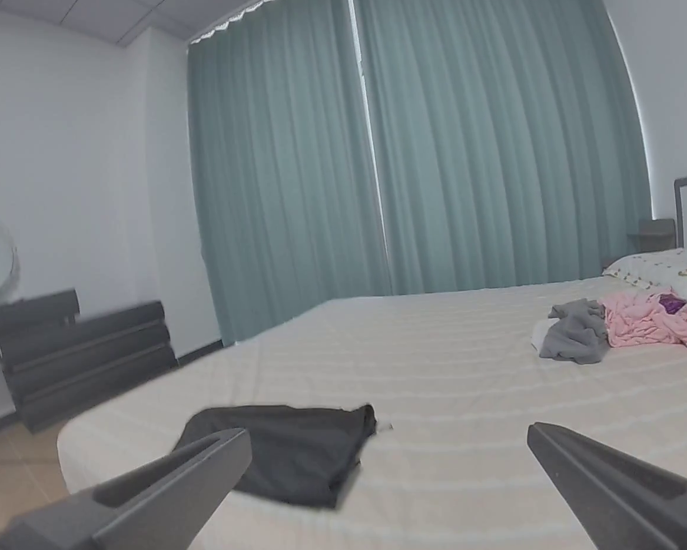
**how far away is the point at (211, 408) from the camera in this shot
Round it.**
52 cm

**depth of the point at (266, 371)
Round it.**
80 cm

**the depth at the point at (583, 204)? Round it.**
142 cm

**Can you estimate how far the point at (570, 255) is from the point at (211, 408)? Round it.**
189 cm

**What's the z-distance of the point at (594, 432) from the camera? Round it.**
31 cm

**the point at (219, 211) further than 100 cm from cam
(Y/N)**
Y

